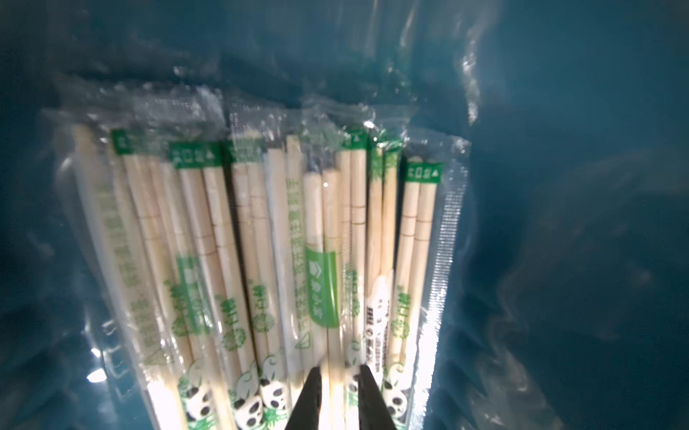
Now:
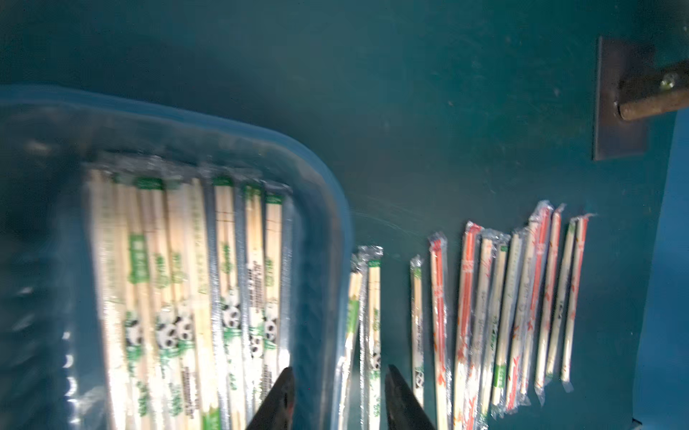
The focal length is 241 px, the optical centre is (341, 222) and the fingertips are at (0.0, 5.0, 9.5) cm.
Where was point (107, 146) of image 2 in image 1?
[84, 63]
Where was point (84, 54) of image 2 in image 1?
out of view
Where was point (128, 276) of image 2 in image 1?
[173, 326]
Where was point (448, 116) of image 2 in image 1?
out of view
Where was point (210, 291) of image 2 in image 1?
[317, 342]
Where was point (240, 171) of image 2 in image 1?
[380, 113]
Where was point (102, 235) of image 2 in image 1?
[114, 259]
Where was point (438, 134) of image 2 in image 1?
out of view
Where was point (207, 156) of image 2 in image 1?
[315, 81]
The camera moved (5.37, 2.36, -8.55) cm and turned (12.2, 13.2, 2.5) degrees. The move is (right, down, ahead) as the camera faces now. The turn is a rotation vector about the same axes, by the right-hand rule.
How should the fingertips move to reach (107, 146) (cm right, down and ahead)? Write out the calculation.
Same point in image 1: (84, 63)
Lens distortion: small
Without the rotation = (84, 63) rotated by (-12.2, -13.2, -2.5) degrees = (-33, 104)
Parallax in x = -33 - 107 = -140 px
Pixels from centre = -33 - 341 = -374 px
Depth = (focal length · move right - pixels from centre · move ahead) / parallax = (241 · 5.37 - (-374) · (-8.55)) / (-140) = (1294.17 - 3197.7) / (-140) = -1903.53 / (-140) = 13.6 cm
Right of the camera ≈ -13.2 cm
Down from the camera ≈ -4.1 cm
Offset = (right, down, depth) - fingertips = (-13.2, -4.1, 13.6) - (0.0, 5.0, 9.5) = (-13.2, -9.1, 4.1) cm
Would the fingertips close on that exact spot? no
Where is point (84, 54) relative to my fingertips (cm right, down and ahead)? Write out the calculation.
Same point in image 1: out of view, so can't triangulate
Depth by eye ≈ 13.3 cm
Right of the camera ≈ -14.2 cm
Down from the camera ≈ -8.7 cm
Offset = (right, down, depth) - fingertips = (-14.2, -8.7, 13.3) - (0.0, 5.0, 9.5) = (-14.2, -13.7, 3.8) cm
Would the fingertips close on that exact spot? no
